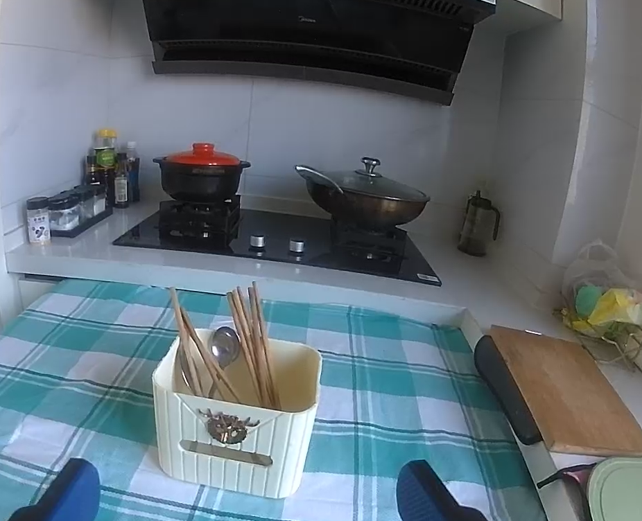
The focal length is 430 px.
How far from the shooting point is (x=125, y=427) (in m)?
0.457

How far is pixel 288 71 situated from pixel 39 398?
105.6 cm

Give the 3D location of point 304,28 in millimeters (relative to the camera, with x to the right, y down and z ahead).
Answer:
(-17, -647, 1059)

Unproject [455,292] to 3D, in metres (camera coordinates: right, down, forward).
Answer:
(0.307, 0.061, 0.934)

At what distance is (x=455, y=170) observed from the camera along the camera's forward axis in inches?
52.75

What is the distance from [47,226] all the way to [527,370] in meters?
1.033

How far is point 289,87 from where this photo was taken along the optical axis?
126.2cm

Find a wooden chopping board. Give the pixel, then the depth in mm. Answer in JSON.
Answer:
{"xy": [568, 389], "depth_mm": 567}

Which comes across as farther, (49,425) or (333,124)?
(333,124)

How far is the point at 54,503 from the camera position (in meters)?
0.078

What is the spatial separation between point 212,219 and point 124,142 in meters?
0.533

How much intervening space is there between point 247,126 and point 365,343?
848 millimetres

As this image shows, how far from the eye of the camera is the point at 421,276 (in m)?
0.960

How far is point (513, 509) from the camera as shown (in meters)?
0.424

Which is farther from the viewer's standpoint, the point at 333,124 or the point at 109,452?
the point at 333,124

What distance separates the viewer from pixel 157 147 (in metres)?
1.302

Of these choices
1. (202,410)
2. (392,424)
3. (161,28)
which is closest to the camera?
(202,410)

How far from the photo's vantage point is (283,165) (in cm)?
134.1
